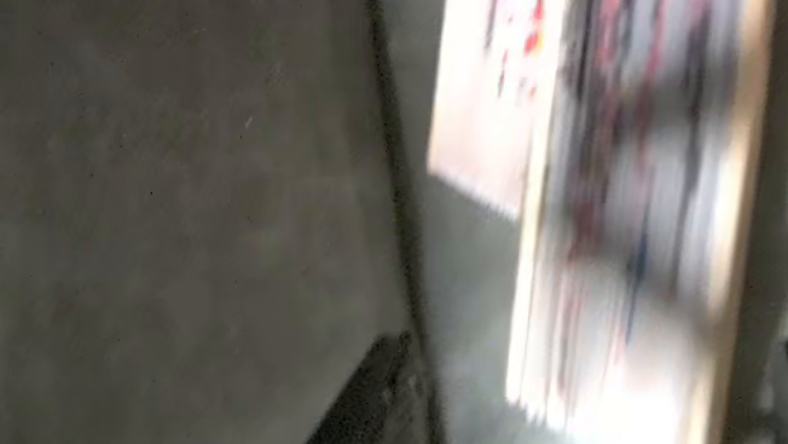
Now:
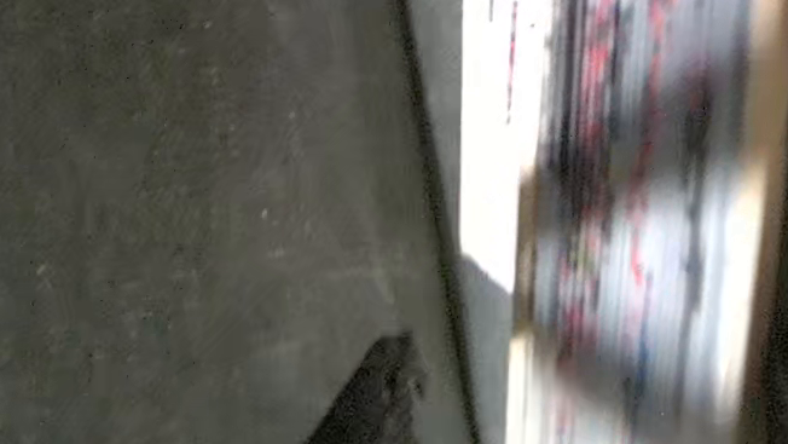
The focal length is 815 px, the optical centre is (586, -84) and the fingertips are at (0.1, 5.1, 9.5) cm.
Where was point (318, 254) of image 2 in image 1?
[295, 162]
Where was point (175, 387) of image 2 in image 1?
[171, 259]
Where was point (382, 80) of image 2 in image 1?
[350, 24]
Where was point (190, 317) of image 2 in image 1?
[183, 203]
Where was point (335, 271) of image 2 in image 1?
[310, 179]
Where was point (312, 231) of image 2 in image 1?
[290, 142]
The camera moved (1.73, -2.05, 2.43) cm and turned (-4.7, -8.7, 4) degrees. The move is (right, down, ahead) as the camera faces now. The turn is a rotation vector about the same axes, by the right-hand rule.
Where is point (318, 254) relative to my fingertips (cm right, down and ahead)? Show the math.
Match in image 1: (295, 162)
Lens distortion: small
With the camera's turn undone = (295, 162) rotated by (4.7, 8.7, -4) degrees = (447, 97)
Parallax in y = 97 - 254 = -157 px
Pixels from centre = 97 - (-84) = 181 px
Depth = (focal length * move down - pixels from centre * move ahead) / parallax = (815 * (-2.05) - 181 * 2.43) / (-157) = (-1670.75 - 439.83) / (-157) = -2110.58 / (-157) = 13.4 cm
Right of the camera ~ -4.4 cm
Down from the camera ~ 5.2 cm
From the fingertips = (right, down, depth) - fingertips = (-4.4, 5.2, 13.4) - (0.1, 5.1, 9.5) = (-4.5, 0.1, 3.9) cm
Between the fingers? no
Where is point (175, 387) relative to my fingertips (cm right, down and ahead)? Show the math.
Match in image 1: (171, 259)
Lens distortion: small
With the camera's turn undone = (171, 259) rotated by (4.7, 8.7, -4) degrees = (346, 187)
Parallax in y = 187 - 387 = -200 px
Pixels from centre = 187 - (-84) = 271 px
Depth = (focal length * move down - pixels from centre * move ahead) / parallax = (815 * (-2.05) - 271 * 2.43) / (-200) = (-1670.75 - 658.53) / (-200) = -2329.28 / (-200) = 11.6 cm
Right of the camera ~ -5.8 cm
Down from the camera ~ 6.2 cm
From the fingertips = (right, down, depth) - fingertips = (-5.8, 6.2, 11.6) - (0.1, 5.1, 9.5) = (-5.9, 1.1, 2.1) cm
Between the fingers? no
